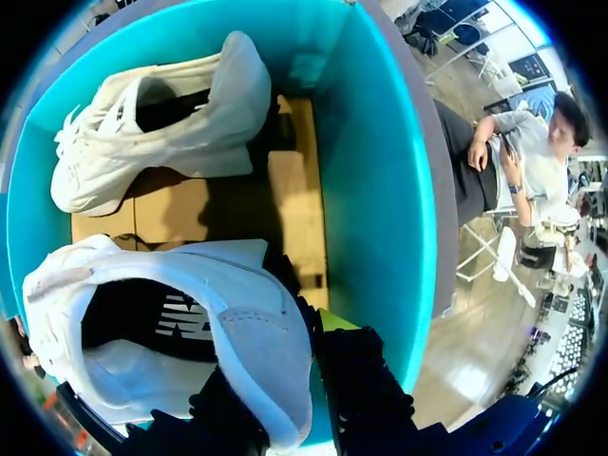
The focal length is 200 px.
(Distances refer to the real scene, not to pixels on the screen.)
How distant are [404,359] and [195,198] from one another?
0.217 m

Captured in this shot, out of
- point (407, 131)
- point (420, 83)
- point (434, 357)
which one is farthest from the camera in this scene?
point (434, 357)

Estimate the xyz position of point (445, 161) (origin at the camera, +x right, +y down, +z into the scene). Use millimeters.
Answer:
(232, -116, 251)

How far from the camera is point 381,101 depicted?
8.5 cm

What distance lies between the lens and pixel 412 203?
0.080 m

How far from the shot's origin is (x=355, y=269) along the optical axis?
0.145 metres

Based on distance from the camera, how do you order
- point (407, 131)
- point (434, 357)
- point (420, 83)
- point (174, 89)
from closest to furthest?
point (407, 131) → point (174, 89) → point (420, 83) → point (434, 357)

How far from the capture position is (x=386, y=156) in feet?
0.302

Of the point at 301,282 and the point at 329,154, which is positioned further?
the point at 301,282

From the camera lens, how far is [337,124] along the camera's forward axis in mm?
145

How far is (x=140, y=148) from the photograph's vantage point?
86 millimetres

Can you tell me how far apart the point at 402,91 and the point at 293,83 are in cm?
14.5

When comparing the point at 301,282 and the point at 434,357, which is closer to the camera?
the point at 301,282

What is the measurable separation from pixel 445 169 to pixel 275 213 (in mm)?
273

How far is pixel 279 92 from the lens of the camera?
0.609ft

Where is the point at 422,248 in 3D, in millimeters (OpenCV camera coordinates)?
(52, 7, 77)

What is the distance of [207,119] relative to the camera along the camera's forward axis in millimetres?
94

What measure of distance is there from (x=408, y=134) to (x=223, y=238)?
0.176m

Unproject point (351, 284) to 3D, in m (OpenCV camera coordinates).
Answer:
(0.039, 0.042, 0.155)

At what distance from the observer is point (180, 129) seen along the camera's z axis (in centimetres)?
9.2

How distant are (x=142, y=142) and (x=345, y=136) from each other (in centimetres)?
14.1

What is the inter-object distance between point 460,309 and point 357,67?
2.042 m

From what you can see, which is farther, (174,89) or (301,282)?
(301,282)
